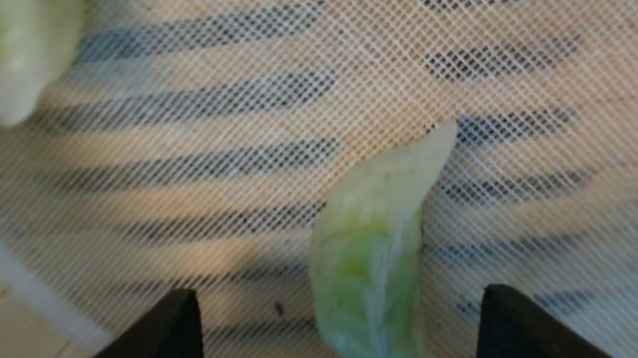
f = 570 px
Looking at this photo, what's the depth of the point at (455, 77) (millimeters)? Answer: Approx. 121 mm
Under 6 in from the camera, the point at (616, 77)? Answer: Yep
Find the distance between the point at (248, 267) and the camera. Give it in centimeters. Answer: Approx. 13.7 cm
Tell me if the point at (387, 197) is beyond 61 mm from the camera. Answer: Yep
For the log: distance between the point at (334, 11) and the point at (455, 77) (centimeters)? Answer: Approx. 2.9 cm
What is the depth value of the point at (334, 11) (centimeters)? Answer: Approx. 11.9 cm
